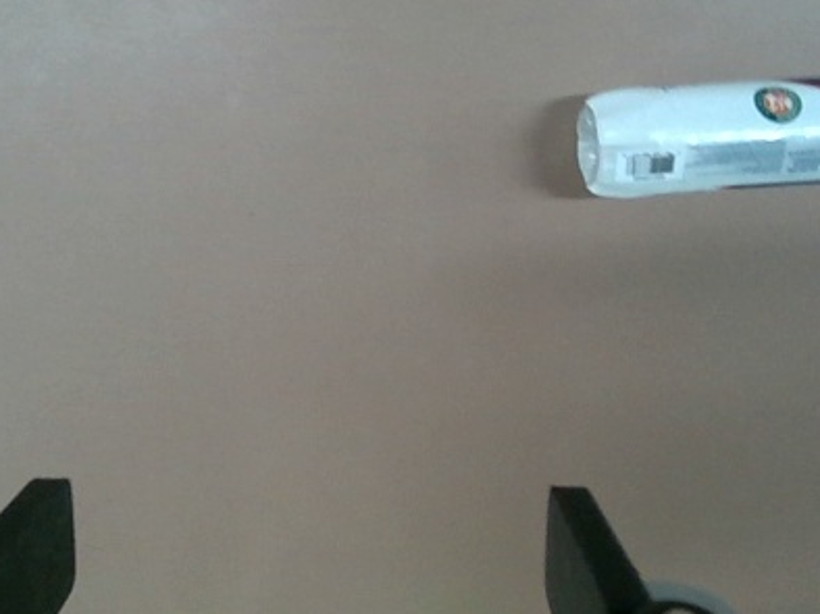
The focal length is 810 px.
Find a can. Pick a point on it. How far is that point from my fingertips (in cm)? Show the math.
Where the fingertips would meet: at (311, 532), depth ≈ 16.4 cm
Can: at (752, 134), depth ≈ 52.4 cm
Forward = object depth − fingertip depth = 52.4 − 16.4 = 36.0 cm
Right of the fingertips ≈ 26.5 cm
Down from the fingertips ≈ -12.3 cm
Distance = √(forward² + right² + down²) = √(36.0² + 26.5² + (-12.3)²) = 46.4 cm
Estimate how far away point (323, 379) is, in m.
0.64
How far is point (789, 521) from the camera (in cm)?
65.6
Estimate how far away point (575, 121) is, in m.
0.59
